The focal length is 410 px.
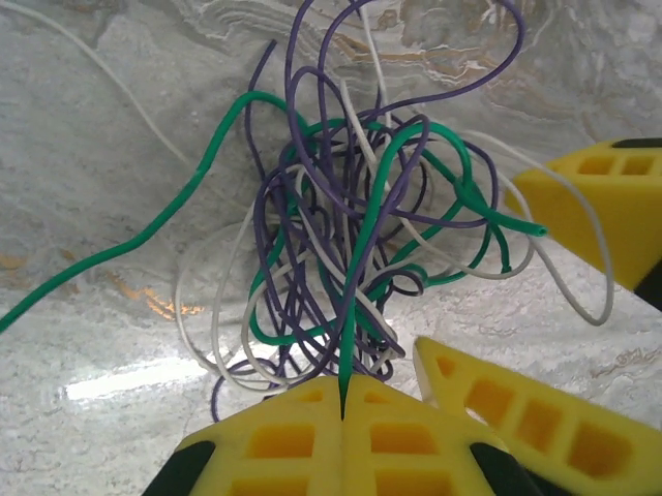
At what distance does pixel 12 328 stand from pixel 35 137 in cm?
5.8

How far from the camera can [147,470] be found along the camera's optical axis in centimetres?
14.7

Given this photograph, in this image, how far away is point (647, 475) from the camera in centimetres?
7.6

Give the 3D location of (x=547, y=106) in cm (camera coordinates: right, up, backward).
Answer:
(10.4, 7.0, -19.8)

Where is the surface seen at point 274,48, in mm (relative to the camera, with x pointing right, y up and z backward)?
(-21, 69, -139)

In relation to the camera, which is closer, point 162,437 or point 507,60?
point 162,437

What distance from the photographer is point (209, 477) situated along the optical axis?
5.5 cm

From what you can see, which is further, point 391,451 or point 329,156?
point 329,156

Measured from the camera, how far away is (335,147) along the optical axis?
149 millimetres

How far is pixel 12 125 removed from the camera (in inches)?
4.44

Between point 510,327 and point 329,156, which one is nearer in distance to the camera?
point 329,156

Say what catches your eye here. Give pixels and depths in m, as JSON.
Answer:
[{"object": "grey marbled tabletop", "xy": [93, 134], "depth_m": 0.121}]

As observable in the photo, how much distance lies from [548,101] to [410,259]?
107 millimetres

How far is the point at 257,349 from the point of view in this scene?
0.157 meters

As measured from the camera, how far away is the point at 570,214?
0.479 ft

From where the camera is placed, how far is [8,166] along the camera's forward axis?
0.374ft

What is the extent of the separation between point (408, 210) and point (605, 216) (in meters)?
0.072

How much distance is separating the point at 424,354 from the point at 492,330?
0.112 metres
